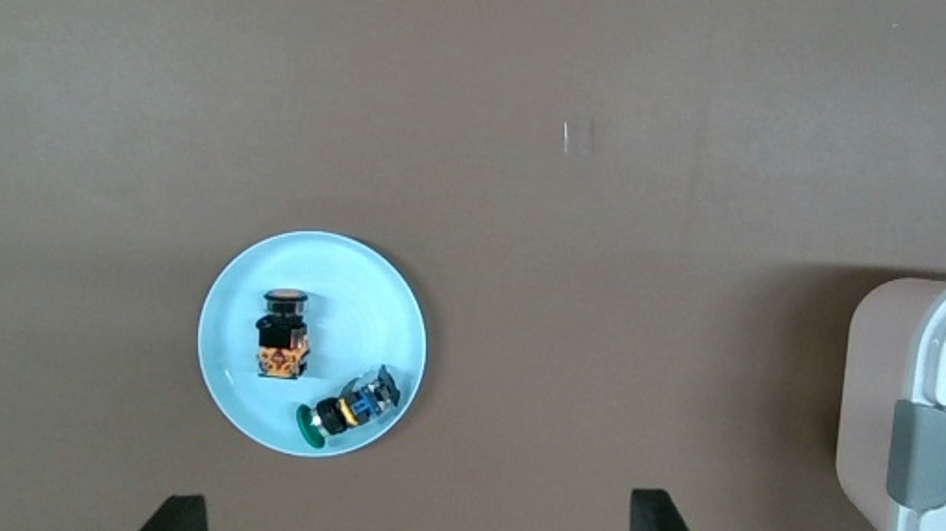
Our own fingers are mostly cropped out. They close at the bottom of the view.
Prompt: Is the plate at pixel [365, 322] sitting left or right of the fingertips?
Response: left

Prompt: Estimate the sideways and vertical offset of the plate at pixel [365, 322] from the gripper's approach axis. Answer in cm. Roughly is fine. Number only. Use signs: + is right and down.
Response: (-8, 5)

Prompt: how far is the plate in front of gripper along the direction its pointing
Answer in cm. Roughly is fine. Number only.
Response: 43

